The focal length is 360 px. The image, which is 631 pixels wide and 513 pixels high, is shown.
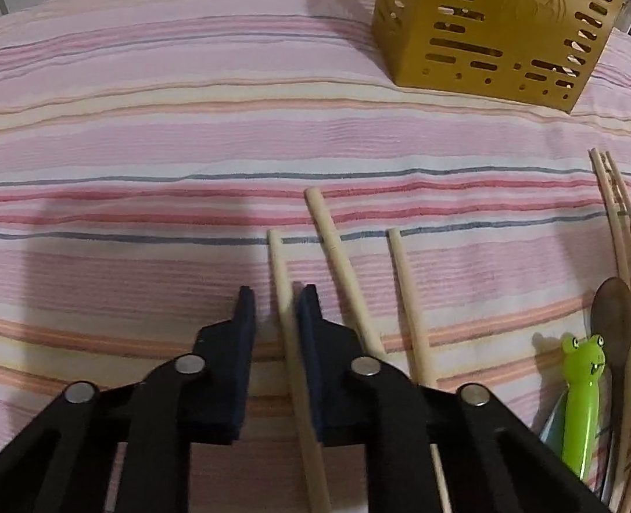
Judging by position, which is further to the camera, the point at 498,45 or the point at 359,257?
the point at 498,45

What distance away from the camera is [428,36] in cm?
16.1

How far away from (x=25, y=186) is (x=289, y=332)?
14.4 cm

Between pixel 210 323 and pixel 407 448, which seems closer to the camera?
pixel 407 448

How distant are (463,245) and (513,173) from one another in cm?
5.9

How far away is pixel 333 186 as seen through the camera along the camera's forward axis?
0.150m

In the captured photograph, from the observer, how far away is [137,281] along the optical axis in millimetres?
122

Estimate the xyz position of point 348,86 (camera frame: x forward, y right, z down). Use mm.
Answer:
(179, 20, -91)

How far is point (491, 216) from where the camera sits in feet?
0.493

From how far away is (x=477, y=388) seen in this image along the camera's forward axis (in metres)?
0.074

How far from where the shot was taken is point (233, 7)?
0.212 m

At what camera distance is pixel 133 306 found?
11.8 centimetres

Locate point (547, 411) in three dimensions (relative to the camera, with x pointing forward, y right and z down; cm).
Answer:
(11.4, 9.5, 6.6)

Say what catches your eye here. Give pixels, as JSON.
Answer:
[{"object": "green frog-handled utensil", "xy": [581, 397]}, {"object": "spoon", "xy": [616, 315]}]

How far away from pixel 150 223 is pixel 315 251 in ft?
0.219

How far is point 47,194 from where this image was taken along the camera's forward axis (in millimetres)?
131

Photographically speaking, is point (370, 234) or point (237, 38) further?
point (237, 38)

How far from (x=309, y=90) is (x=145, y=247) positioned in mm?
115
